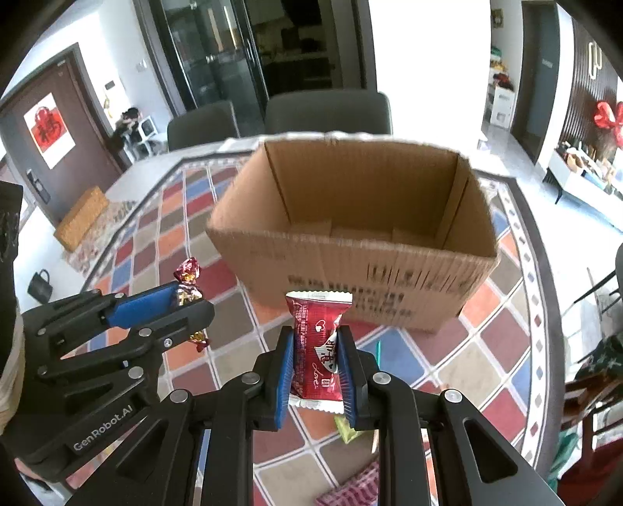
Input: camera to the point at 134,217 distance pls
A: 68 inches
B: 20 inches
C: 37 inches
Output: B
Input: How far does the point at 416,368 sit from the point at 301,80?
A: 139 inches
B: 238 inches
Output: A
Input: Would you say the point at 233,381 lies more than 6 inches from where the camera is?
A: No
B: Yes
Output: A
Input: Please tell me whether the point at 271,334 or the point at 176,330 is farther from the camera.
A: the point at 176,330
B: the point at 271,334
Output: B
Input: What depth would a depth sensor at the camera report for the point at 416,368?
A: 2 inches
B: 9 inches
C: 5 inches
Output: B
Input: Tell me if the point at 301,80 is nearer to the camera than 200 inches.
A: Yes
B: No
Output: A
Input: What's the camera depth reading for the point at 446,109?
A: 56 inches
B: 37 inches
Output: B
